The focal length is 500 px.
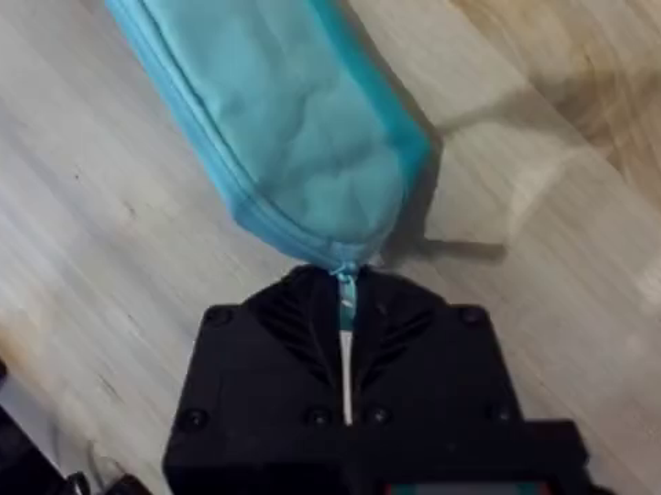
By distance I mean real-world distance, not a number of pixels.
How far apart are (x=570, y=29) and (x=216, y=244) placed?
214 millimetres

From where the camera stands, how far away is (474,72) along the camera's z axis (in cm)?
22.6

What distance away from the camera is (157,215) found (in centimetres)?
31.3

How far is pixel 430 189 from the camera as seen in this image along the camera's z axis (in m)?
0.25

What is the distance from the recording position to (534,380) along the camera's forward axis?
0.26 meters

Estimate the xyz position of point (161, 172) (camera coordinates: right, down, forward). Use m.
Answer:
(-0.101, -0.045, 0.303)

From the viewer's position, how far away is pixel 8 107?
33.2 centimetres

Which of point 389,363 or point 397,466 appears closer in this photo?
point 397,466

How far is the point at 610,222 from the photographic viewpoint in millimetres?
223

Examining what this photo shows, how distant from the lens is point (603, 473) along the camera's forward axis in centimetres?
25.6

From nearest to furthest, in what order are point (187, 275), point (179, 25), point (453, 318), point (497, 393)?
1. point (497, 393)
2. point (453, 318)
3. point (179, 25)
4. point (187, 275)

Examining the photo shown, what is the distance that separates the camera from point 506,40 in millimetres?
218

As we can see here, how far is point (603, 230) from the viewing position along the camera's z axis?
225 millimetres

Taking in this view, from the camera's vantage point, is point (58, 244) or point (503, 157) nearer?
point (503, 157)

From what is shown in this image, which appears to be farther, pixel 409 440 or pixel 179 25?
pixel 179 25

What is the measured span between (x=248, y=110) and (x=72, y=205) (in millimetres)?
208

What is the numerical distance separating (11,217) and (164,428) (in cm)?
18.4

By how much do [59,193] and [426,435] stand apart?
31.7 centimetres

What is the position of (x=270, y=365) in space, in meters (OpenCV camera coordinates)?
(-0.015, 0.029, 0.126)

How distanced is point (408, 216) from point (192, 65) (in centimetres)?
12.7

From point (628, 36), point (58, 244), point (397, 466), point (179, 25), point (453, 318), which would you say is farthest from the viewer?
point (58, 244)

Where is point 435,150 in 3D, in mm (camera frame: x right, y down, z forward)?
(51, -47, 242)

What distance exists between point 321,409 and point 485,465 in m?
0.04
